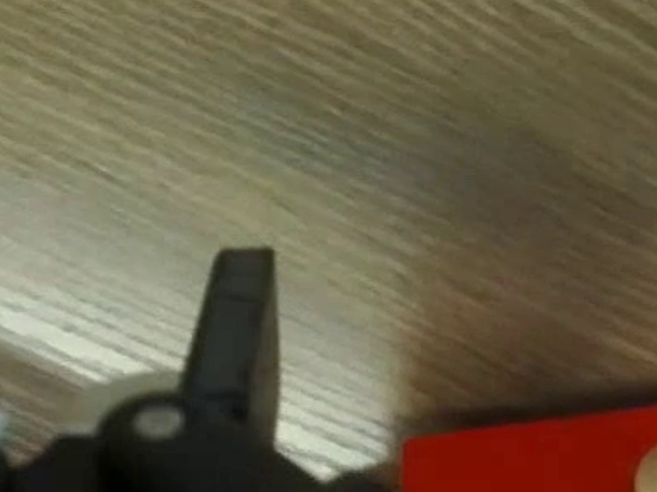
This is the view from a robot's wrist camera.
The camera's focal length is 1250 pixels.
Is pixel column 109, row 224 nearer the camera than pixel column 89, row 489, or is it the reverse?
Pixel column 89, row 489

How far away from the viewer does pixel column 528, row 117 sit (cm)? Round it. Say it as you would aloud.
Twenty-four centimetres

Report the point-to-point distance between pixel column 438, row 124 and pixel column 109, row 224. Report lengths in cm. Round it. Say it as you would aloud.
Seven centimetres

